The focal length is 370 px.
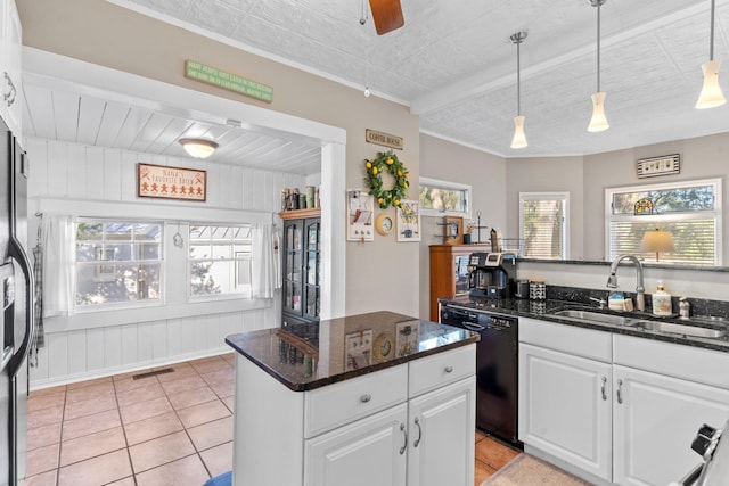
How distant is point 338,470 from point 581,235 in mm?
5123

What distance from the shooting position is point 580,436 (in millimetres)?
2070

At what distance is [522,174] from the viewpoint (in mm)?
5336

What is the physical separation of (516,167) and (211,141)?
412 centimetres

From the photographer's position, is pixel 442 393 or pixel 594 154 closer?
pixel 442 393

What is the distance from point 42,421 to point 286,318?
2519mm

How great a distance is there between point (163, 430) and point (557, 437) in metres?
2.74

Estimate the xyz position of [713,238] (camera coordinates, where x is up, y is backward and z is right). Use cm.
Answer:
(5, -423, 403)

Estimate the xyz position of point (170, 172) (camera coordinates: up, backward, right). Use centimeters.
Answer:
(82, -428, -227)

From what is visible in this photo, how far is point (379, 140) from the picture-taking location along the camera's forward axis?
3098 millimetres

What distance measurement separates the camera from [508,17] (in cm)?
208

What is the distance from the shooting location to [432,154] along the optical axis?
435cm

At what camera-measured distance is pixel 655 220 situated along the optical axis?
183 inches

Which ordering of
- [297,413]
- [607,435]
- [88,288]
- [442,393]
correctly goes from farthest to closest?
[88,288]
[607,435]
[442,393]
[297,413]

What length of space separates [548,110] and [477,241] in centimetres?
176

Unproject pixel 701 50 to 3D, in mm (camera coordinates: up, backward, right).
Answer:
(1270, -2420, 2221)

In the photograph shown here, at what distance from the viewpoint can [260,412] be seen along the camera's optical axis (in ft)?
4.76

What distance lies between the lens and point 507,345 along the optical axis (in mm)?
2385

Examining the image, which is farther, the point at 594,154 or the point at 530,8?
the point at 594,154

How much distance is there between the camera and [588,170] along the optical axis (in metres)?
5.18

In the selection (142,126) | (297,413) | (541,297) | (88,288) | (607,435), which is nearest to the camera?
(297,413)

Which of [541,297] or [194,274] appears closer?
[541,297]

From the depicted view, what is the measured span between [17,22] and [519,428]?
338 centimetres
